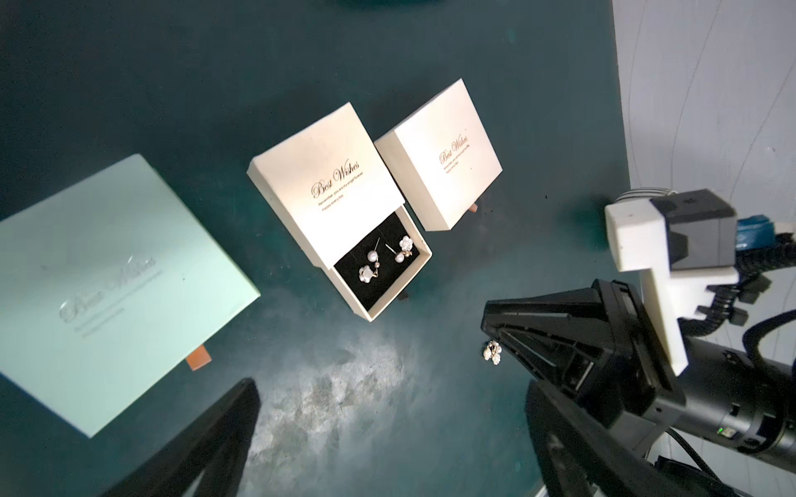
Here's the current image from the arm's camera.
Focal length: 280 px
the white box at (438, 152) distance from fingertips = 19 centimeters
